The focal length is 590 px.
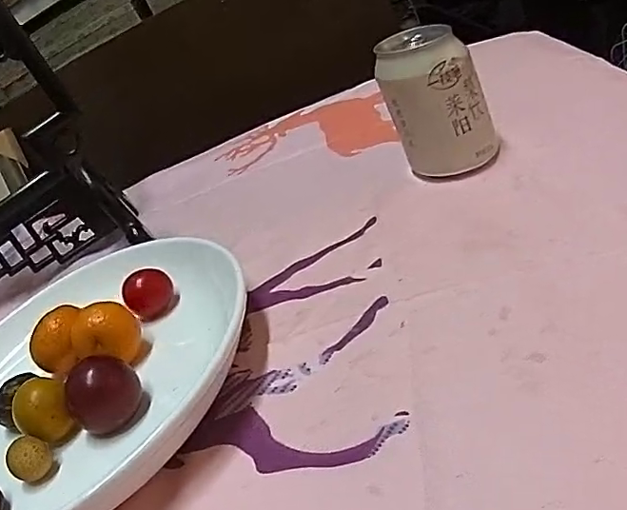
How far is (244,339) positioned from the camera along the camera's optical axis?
1.022ft

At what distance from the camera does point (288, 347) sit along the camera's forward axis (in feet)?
0.95

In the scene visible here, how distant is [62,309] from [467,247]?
0.24 m

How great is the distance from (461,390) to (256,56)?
0.99m

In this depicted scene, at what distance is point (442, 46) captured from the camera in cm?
34.2

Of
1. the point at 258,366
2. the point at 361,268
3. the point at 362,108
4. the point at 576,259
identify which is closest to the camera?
the point at 576,259

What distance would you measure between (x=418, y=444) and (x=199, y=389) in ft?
0.30

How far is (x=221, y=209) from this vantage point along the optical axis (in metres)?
0.47

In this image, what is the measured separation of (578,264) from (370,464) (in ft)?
0.45

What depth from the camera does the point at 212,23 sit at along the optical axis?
1.08 meters

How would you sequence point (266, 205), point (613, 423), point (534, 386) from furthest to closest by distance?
point (266, 205), point (534, 386), point (613, 423)

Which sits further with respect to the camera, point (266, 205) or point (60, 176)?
point (60, 176)

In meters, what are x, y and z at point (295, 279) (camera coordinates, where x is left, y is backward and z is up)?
(0.011, -0.342, -0.014)

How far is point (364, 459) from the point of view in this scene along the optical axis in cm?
21.8

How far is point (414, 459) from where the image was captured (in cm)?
20.8

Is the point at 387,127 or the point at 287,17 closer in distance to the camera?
the point at 387,127

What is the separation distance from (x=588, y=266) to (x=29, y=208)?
0.44 metres

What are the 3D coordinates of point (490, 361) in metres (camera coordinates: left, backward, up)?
(-0.075, -0.235, -0.041)

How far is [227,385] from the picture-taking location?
0.29 meters

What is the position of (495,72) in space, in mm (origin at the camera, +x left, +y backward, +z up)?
(-169, -501, 170)

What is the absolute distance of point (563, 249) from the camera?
27.4 centimetres

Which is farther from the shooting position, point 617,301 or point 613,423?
point 617,301

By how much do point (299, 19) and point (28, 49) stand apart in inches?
28.35
